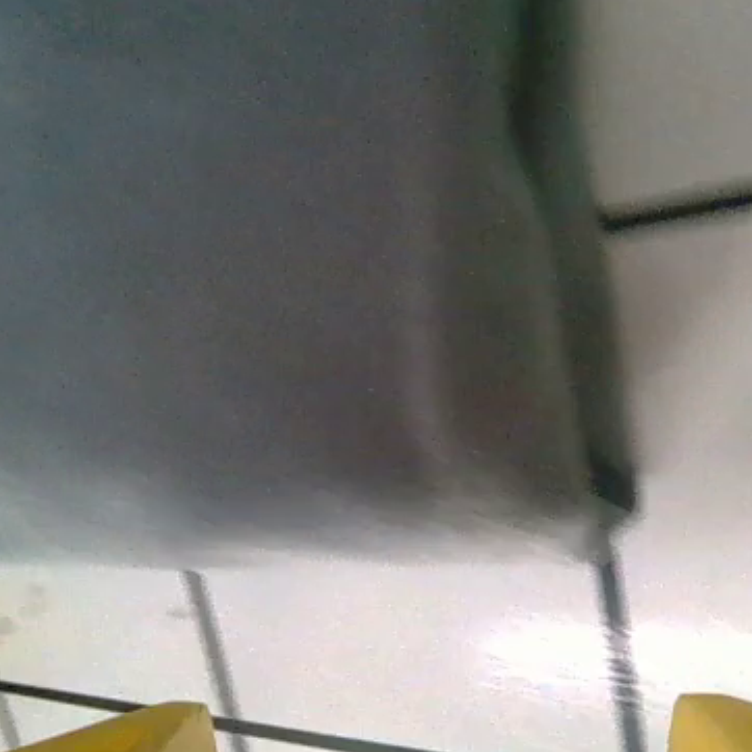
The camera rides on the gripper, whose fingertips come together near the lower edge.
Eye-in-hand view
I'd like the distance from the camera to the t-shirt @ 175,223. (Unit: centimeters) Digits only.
13.4
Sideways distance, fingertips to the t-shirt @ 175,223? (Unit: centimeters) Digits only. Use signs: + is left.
4.3
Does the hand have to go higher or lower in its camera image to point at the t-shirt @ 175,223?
up
